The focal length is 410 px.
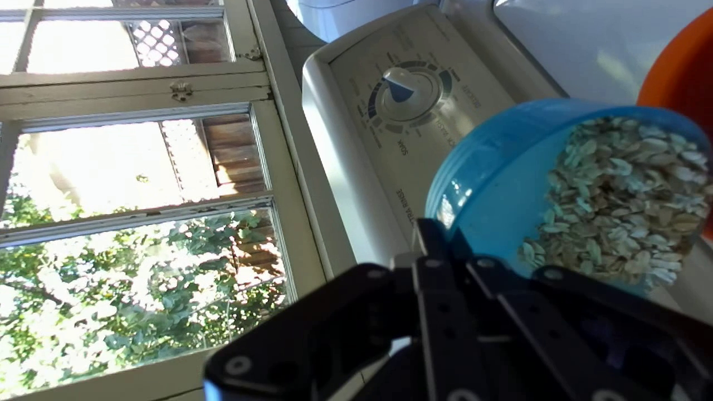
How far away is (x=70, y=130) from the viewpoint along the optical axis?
0.729 m

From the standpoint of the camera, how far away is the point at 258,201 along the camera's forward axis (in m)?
0.684

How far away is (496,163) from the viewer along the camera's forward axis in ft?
0.474

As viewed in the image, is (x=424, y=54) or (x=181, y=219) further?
(x=181, y=219)

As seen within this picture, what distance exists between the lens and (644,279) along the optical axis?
183 mm

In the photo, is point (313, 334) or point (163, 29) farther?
point (163, 29)

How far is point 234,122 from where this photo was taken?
81.0 cm

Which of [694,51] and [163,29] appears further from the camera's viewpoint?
[163,29]

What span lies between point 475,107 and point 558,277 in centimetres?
30.4

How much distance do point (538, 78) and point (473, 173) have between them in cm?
28.7

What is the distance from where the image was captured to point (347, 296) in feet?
0.357

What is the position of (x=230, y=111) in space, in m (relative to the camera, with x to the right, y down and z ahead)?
(-0.258, -0.181, 0.817)

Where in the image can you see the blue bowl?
[496,195]

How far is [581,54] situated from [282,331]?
0.349 meters

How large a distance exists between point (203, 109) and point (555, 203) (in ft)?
2.425

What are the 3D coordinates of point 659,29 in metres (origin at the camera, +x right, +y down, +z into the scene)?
(0.201, -0.116, 0.274)

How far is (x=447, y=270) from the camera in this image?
4.82 inches

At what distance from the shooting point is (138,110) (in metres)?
0.754
